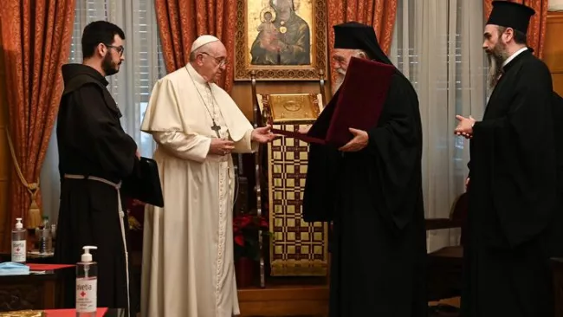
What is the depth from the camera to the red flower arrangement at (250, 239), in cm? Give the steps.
Edges: (252, 214), (252, 259)
Real size across the line of sight ≈ 35.3 cm
Size in pixels = 259 - 214 = 45 px
Focal length ≈ 830 px
Depth = focal length · real size / size in pixels = 830 · 35.3 / 45 = 651.1 cm
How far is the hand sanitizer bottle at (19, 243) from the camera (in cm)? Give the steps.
Edges: (18, 217), (18, 262)
Real size across the line of sight ≈ 24.7 cm
Size in pixels = 262 - 217 = 45 px
Depth = focal length · real size / size in pixels = 830 · 24.7 / 45 = 455.6 cm
